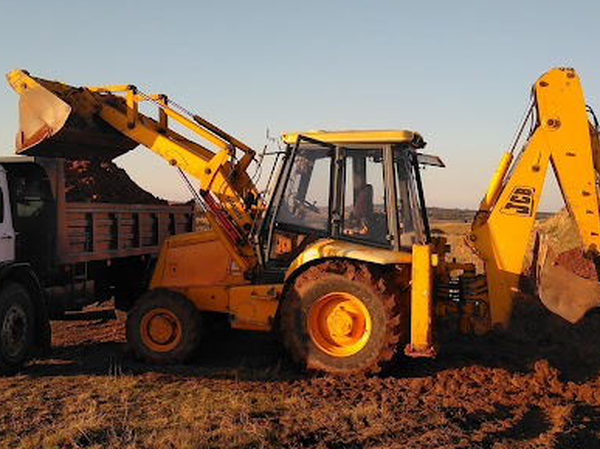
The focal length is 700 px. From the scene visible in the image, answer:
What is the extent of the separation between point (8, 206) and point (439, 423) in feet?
18.7

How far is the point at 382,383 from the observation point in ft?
27.9

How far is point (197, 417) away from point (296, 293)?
2279mm

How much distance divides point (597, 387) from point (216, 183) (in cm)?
555

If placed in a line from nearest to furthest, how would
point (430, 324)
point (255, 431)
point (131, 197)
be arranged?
point (255, 431) < point (430, 324) < point (131, 197)

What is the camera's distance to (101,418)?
6607 mm

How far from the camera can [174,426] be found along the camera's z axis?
653cm

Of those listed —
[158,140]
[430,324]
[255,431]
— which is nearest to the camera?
[255,431]

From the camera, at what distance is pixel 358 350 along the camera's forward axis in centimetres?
860

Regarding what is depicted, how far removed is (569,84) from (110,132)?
21.1 ft

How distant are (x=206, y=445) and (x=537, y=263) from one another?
5638 mm

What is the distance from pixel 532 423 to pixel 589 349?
174 inches

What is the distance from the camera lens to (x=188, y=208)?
42.9 feet

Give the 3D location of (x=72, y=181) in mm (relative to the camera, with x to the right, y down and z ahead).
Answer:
(-4887, -913, 14733)

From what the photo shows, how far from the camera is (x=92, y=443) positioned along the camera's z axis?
6.01 meters

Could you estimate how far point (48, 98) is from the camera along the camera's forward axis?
9.49 meters

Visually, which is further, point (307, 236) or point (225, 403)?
point (307, 236)

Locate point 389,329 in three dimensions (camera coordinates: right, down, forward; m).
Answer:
(1.05, 1.23, 8.33)

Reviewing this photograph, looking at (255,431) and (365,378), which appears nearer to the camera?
(255,431)

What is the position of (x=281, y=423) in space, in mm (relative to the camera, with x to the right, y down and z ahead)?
(-185, 1928, 6779)

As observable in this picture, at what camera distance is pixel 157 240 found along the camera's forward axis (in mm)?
11919

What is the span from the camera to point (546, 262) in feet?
30.4

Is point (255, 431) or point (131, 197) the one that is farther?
point (131, 197)
